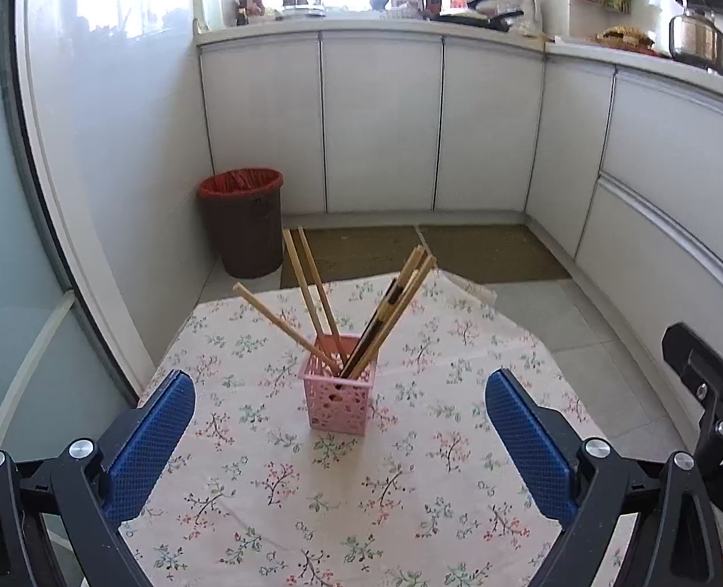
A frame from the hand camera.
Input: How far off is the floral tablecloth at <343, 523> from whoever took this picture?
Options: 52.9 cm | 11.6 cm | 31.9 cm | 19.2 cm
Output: 31.9 cm
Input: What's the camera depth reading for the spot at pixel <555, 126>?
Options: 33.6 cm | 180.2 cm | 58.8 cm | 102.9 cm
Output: 102.9 cm
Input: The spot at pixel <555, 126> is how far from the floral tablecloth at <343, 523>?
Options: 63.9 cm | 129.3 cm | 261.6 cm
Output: 129.3 cm
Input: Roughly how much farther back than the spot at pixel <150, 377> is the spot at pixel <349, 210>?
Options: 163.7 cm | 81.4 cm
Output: 81.4 cm
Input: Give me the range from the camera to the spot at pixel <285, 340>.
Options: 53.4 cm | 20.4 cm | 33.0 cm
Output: 53.4 cm
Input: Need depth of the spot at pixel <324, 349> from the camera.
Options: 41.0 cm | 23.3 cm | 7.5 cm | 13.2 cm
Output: 41.0 cm
